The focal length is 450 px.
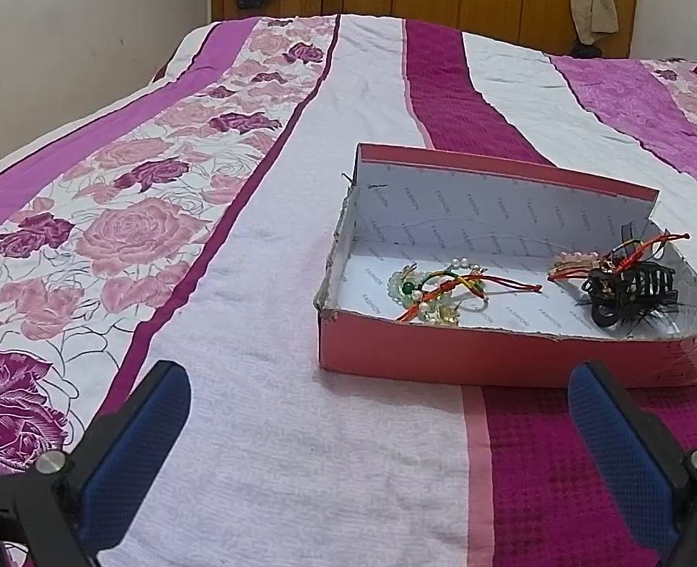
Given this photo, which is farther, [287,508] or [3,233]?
[3,233]

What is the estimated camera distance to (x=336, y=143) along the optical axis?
571 mm

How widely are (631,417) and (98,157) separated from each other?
2.039 feet

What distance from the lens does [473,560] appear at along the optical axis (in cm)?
16.6

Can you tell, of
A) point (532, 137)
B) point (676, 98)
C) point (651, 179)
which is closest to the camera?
point (651, 179)

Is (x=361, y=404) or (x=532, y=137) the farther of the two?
(x=532, y=137)

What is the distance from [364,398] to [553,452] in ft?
0.356

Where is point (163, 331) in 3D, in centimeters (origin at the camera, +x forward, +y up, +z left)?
(27.3, -3.3, 12.2)

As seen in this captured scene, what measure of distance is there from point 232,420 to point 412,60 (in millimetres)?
1109

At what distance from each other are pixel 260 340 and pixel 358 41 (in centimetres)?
110.6

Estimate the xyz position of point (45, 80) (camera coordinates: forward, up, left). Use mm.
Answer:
(1421, 820, 1318)

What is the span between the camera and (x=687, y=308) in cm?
27.2

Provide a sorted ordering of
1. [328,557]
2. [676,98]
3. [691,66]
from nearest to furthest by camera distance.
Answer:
[328,557] < [676,98] < [691,66]

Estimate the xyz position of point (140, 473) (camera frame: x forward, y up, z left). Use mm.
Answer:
(77, -39, 42)

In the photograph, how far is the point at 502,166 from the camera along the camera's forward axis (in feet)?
1.074

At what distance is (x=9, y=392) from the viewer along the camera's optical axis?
8.28 inches

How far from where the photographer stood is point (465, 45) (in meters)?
1.132

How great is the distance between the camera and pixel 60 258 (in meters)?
0.332

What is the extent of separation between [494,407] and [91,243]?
1.159 ft

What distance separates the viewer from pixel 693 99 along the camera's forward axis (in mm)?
1017

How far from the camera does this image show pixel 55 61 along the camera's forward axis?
144.5 centimetres

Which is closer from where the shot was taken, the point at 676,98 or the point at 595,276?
the point at 595,276

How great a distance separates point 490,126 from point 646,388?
22.30 inches
